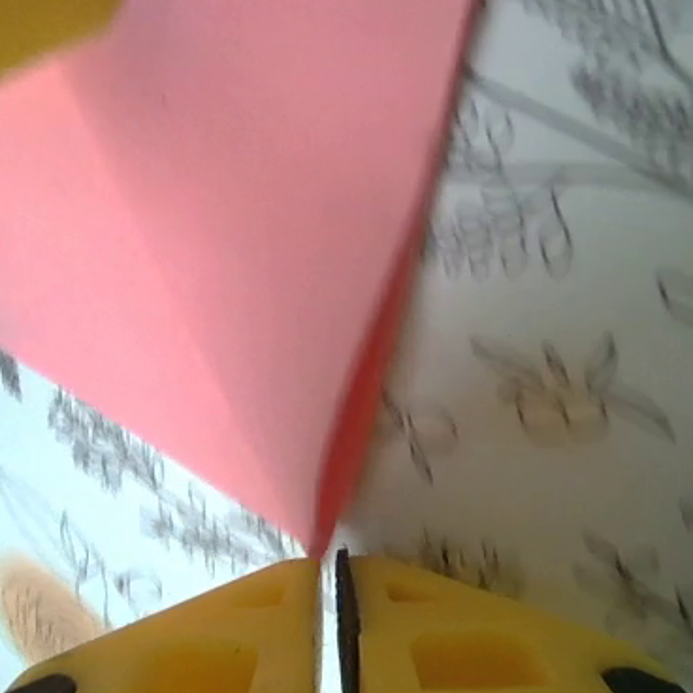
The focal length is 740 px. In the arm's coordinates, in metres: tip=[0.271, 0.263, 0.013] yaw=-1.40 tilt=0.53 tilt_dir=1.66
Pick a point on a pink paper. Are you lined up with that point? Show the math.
Pink paper: at (172, 213)
Going straight down, the gripper lands at: (352, 565)
Gap right in the picture: about -0.024 m
Gap up in the picture: about 0.046 m
Picture right, in the arm's axes = (cos(yaw), sin(yaw)) = (cos(-1.40), sin(-1.40)) = (0.170, -0.985)
Picture up, in the arm's axes = (-sin(yaw), cos(yaw)) = (0.985, 0.170)
Move = gap right * picture right + gap up * picture up = -0.024 * (0.170, -0.985) + 0.046 * (0.985, 0.170) = (0.041, 0.031) m
Target = tip + move = (0.271, 0.263) + (0.041, 0.031) = (0.312, 0.294) m
Distance to move = sqrt(0.041^2 + 0.031^2) = 0.051 m
Lined up (within 0.02 m)? 0.051 >= 0.02, so no
